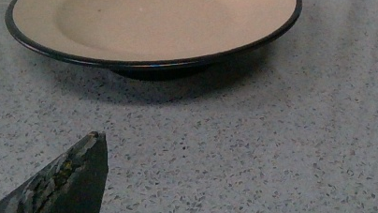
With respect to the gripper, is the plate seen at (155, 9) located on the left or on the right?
left
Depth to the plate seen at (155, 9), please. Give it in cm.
34.9
